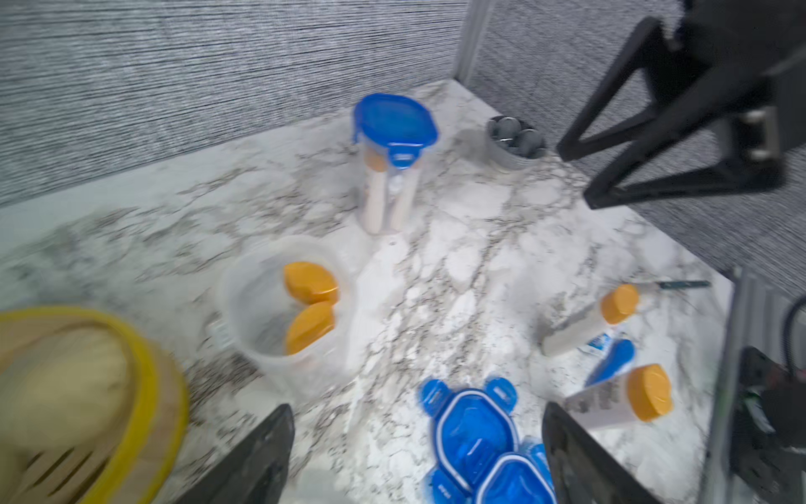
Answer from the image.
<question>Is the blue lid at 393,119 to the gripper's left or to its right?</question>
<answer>left</answer>
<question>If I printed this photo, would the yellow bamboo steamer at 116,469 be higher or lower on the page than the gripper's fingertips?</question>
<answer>lower</answer>
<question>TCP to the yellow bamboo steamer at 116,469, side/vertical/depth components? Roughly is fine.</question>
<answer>0.18 meters to the left; 0.09 meters down; 0.03 meters forward</answer>
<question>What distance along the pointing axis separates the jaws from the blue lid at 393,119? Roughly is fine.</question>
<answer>approx. 0.25 meters</answer>
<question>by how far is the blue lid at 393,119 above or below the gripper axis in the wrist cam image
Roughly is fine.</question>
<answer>0.08 meters up</answer>
